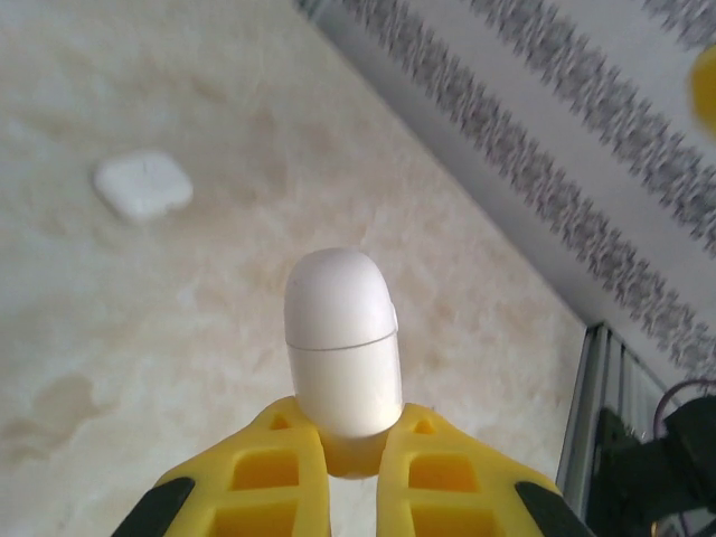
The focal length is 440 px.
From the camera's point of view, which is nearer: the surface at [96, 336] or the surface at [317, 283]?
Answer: surface at [317, 283]
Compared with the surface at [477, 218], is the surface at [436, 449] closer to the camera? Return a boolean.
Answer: true
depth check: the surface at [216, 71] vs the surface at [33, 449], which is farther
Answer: surface at [216, 71]
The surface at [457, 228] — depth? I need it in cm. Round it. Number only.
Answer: 57
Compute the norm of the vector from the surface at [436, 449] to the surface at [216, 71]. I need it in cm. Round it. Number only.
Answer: 47
